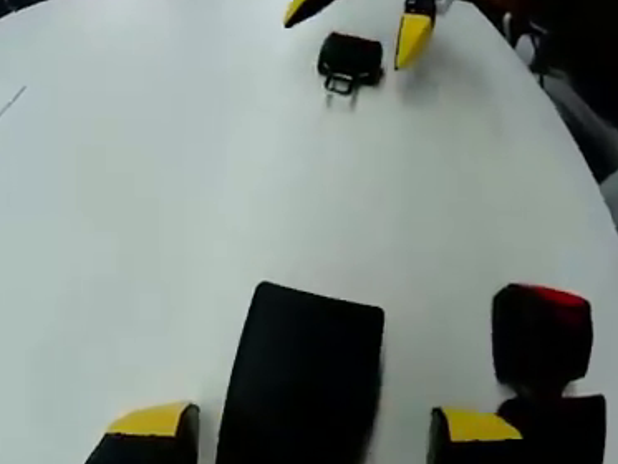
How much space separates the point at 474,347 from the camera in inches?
5.76

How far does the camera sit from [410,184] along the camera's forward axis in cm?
20.1

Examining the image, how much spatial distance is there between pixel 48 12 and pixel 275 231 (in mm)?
671

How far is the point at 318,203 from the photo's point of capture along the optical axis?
18.7cm

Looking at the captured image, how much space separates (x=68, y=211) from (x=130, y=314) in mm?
83

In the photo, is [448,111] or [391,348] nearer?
[391,348]

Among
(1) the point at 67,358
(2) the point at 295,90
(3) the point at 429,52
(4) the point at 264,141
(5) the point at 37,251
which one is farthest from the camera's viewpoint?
(3) the point at 429,52

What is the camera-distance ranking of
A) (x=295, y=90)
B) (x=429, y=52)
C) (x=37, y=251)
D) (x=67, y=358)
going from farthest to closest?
(x=429, y=52) > (x=295, y=90) > (x=37, y=251) > (x=67, y=358)

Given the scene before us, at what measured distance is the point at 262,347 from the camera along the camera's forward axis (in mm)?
111

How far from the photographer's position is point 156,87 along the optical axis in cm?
24.6

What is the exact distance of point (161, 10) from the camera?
358 millimetres

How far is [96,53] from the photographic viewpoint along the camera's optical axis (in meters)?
0.289

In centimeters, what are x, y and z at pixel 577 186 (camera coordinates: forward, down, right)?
(22.2, -3.8, 21.7)

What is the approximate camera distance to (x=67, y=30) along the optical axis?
0.345 m

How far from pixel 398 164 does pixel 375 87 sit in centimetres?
9.0

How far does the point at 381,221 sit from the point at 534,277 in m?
0.097

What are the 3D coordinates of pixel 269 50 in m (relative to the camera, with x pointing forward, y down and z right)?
(0.286, -0.164, -0.036)

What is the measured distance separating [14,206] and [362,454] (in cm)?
24.7

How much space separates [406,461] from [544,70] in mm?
946

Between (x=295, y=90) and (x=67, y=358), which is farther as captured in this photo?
(x=295, y=90)

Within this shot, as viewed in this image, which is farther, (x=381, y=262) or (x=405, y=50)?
(x=405, y=50)

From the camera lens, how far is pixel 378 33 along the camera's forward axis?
1.087 feet

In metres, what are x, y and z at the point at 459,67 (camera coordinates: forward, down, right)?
(0.306, -0.169, 0.153)
